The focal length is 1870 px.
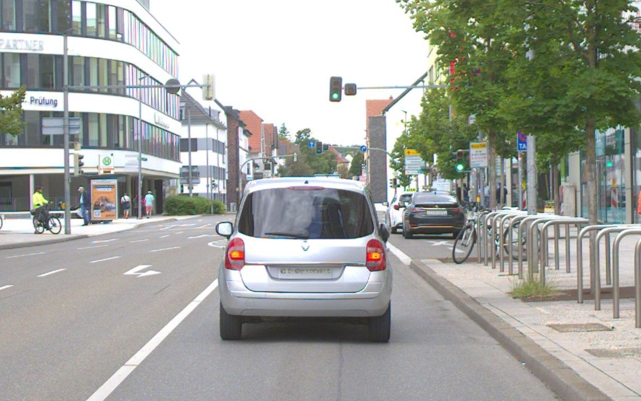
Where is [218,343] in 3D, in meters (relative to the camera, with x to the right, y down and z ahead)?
(-0.99, 1.38, 18.11)

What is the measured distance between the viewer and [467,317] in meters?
22.0

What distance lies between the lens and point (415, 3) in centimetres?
3423

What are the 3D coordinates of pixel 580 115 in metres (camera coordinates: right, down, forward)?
(3.11, -1.01, 22.33)

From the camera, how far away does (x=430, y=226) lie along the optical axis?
182ft

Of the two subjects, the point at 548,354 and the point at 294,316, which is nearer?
the point at 548,354

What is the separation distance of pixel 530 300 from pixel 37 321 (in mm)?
5908

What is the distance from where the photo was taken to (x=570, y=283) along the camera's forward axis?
2653cm

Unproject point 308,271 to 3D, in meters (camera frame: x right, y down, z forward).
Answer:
(-0.11, 0.64, 17.02)

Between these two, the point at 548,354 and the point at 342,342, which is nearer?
the point at 548,354

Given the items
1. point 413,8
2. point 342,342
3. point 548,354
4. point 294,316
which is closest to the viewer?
point 548,354

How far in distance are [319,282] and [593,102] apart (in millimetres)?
6189

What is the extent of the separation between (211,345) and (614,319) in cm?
444

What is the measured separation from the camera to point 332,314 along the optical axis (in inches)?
669

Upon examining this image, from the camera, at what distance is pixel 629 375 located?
551 inches

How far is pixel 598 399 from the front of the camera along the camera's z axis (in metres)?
12.4

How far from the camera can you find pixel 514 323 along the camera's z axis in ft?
63.2

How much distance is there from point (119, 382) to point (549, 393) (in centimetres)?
333

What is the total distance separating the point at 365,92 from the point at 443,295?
165ft

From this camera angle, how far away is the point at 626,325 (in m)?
18.7

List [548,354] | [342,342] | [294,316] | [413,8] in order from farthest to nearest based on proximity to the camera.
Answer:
[413,8] > [342,342] > [294,316] > [548,354]

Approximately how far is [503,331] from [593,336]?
1969 mm
